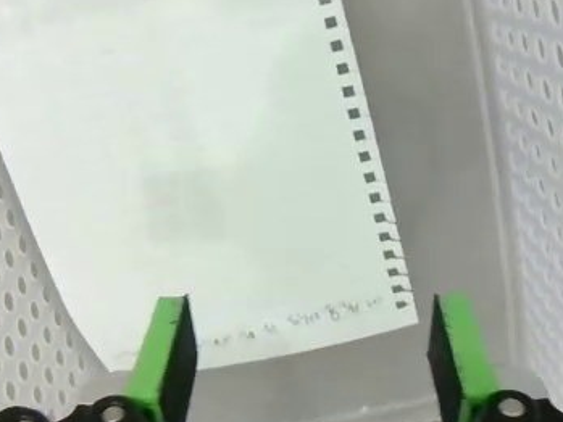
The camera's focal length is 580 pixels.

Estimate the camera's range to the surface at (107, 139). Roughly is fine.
About 0.21m.
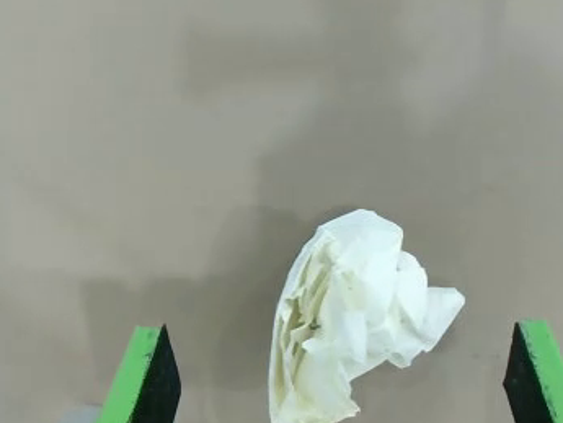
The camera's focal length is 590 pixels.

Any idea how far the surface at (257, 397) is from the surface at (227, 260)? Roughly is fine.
Approximately 0.04m.
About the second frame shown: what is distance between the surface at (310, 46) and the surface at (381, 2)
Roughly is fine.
It's about 0.02m.
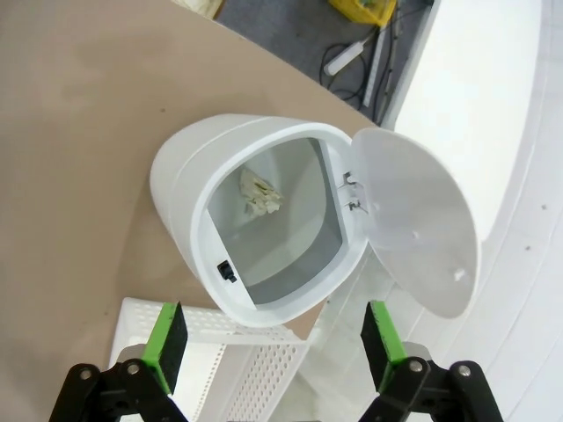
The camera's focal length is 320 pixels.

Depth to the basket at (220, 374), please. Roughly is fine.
It's 0.40m away.
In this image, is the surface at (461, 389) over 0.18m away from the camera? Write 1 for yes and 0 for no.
0
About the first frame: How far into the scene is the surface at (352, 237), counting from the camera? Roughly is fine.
I'd estimate 0.23m.
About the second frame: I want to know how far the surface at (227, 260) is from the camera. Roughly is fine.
Somewhere near 0.16m.
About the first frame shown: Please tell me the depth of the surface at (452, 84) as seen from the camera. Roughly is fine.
Depth: 0.20m.
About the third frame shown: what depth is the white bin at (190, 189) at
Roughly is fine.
About 0.17m from the camera.
